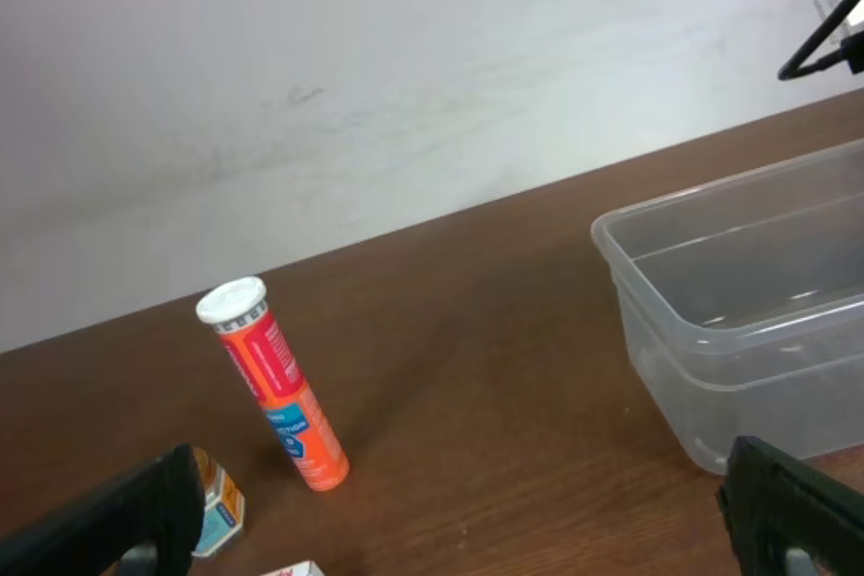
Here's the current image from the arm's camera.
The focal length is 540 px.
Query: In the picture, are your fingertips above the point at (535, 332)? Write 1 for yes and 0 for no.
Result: 0.
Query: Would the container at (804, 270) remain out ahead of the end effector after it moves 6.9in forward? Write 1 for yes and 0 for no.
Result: 1
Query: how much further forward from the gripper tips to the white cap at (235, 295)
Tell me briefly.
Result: 6.4in forward.
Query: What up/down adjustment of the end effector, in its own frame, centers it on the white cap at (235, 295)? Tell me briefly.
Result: Go 2.0in down.
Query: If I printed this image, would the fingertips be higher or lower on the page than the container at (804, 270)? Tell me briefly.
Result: In the image, the fingertips appear lower than the container at (804, 270).
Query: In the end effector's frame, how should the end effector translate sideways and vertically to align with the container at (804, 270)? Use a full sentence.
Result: It's 8.6in to the right and 3.0in down in the gripper's frame.
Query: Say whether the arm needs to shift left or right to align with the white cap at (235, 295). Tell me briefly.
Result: left
